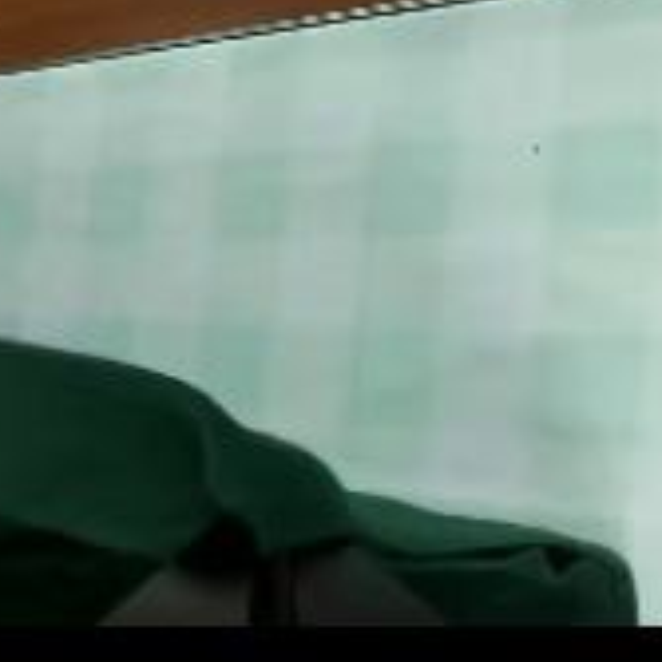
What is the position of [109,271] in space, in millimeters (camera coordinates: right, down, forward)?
(-114, -31, 459)

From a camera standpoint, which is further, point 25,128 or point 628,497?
point 25,128

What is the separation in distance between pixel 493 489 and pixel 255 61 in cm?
22.8

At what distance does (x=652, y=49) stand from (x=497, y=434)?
0.516 feet

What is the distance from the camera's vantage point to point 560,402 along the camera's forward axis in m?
0.354

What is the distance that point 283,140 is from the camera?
42.4 cm

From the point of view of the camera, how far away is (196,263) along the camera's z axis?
43.6 centimetres

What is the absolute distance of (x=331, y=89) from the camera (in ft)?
1.363

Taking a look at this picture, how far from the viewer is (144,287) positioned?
1.471 feet

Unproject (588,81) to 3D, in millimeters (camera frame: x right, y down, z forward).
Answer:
(100, -97, 366)

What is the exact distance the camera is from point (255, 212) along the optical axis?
0.425m

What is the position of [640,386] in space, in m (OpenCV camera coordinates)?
(0.112, 0.020, 0.342)

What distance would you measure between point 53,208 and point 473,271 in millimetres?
236

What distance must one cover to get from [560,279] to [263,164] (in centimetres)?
14.9

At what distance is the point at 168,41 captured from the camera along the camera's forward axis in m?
0.460

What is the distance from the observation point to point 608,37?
0.365 m

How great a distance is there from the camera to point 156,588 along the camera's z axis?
140mm

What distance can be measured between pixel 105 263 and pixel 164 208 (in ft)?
0.146

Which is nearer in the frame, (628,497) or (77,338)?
(628,497)

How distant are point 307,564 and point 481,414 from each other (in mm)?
222
